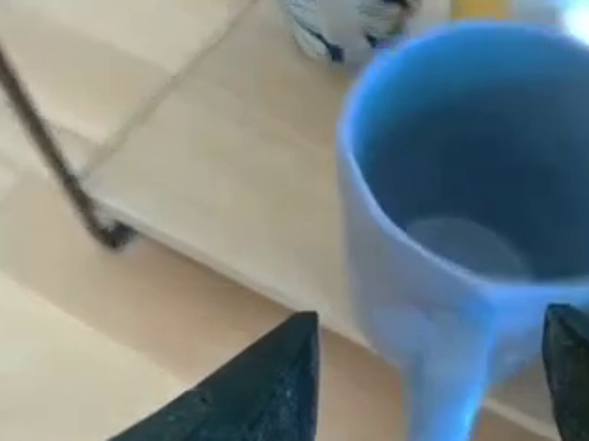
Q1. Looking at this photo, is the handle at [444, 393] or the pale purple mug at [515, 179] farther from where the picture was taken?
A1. The pale purple mug

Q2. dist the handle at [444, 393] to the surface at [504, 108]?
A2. ~88 millimetres

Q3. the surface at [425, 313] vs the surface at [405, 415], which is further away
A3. The surface at [405, 415]

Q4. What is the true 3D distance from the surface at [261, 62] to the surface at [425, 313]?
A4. ~192 millimetres

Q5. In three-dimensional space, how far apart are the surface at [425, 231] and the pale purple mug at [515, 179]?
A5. ~36 millimetres

